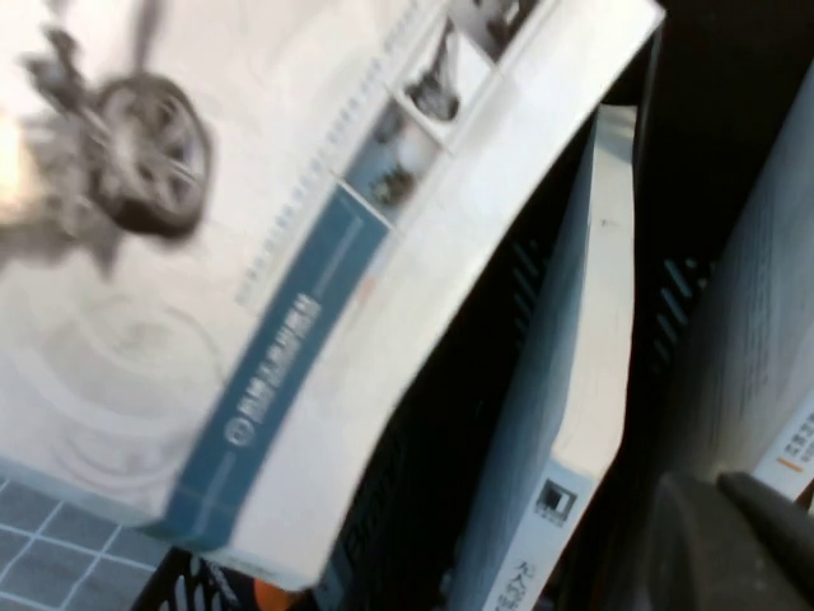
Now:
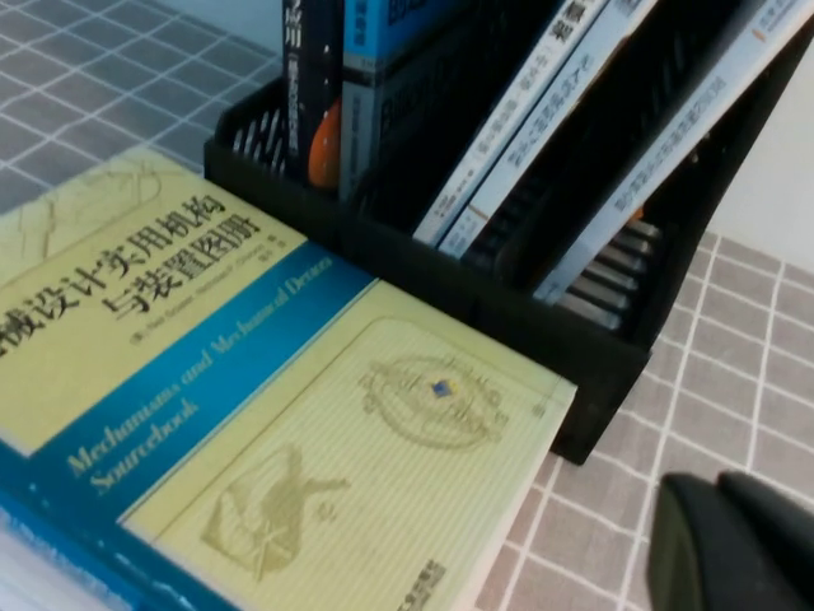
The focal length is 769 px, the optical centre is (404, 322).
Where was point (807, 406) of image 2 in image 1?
out of view
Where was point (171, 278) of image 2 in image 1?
out of view
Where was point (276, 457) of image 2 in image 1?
out of view
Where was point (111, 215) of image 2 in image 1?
out of view
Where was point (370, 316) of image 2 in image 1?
out of view
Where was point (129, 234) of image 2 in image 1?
out of view
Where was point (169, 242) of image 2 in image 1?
out of view
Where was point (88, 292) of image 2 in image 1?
out of view
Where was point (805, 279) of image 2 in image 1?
out of view
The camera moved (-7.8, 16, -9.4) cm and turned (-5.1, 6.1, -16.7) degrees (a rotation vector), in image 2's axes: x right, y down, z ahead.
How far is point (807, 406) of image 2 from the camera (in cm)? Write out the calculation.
Same point in image 1: out of view, so can't triangulate
Depth by eye ≈ 48.9 cm
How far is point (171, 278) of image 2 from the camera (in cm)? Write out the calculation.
Same point in image 1: out of view, so can't triangulate
Depth by eye ≈ 36.2 cm
